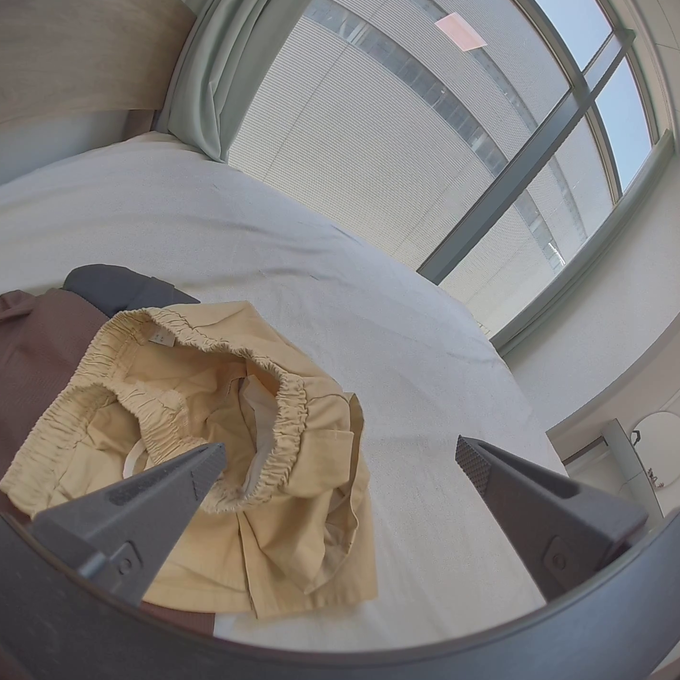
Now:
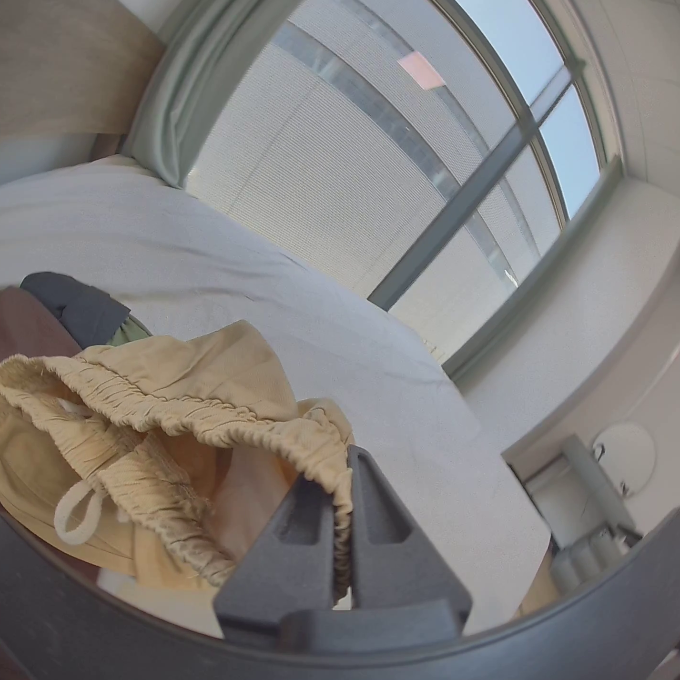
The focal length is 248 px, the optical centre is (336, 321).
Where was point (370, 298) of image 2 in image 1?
[419, 271]
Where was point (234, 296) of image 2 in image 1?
[299, 276]
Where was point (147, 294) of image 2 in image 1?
[212, 281]
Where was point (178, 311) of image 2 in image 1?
[248, 297]
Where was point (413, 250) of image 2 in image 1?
[464, 221]
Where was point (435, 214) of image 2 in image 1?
[483, 186]
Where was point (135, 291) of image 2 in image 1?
[199, 279]
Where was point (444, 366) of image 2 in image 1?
[492, 343]
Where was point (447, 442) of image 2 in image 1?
[506, 426]
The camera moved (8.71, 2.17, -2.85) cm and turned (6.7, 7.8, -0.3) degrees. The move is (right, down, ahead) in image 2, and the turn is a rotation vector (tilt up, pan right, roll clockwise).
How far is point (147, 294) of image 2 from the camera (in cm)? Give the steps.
Match in image 1: (212, 281)
Lens distortion: too large to triangulate
Estimated depth ≈ 36.2 cm
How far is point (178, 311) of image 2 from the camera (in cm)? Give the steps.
Match in image 1: (248, 297)
Lens distortion: too large to triangulate
Estimated depth ≈ 39.4 cm
